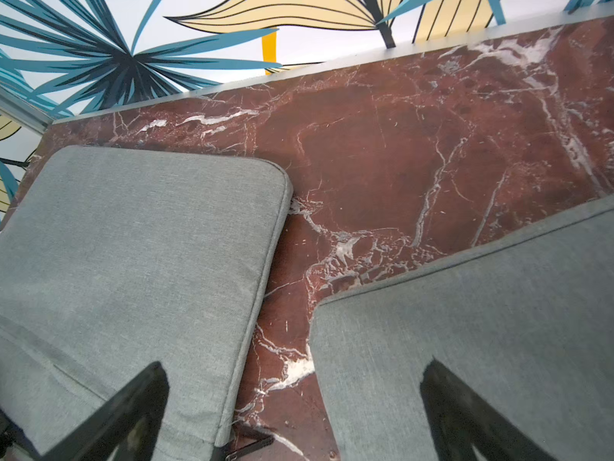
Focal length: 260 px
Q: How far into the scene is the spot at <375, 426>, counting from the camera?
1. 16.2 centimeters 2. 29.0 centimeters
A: 1
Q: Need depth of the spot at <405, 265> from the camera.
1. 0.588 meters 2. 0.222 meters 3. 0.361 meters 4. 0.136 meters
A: 2
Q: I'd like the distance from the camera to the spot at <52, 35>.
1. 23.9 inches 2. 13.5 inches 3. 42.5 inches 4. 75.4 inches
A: 2
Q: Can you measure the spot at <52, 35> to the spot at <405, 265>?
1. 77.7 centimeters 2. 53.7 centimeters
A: 2
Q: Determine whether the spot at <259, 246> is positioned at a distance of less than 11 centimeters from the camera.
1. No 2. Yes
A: 1
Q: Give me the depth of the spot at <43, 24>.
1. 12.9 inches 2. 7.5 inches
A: 1
